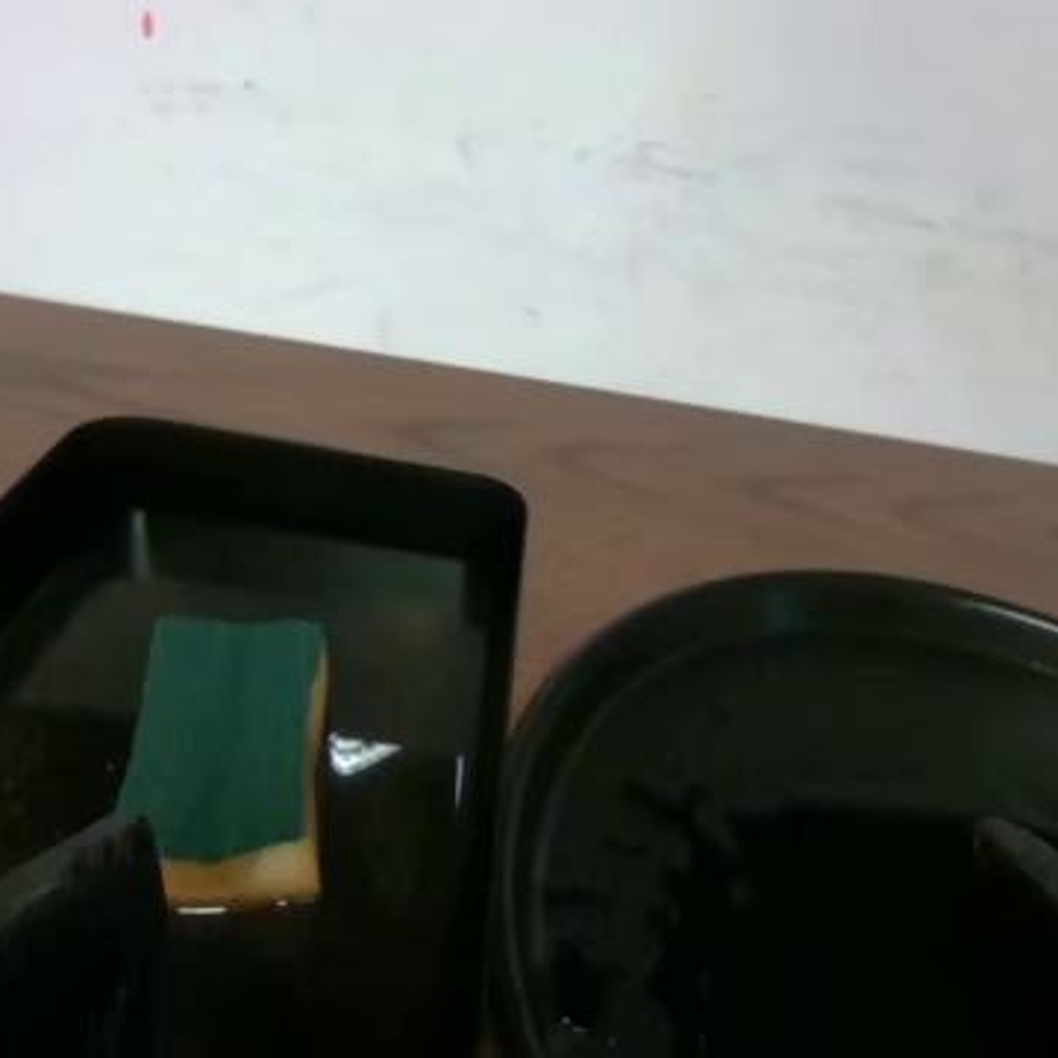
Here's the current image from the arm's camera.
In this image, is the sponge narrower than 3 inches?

Yes.

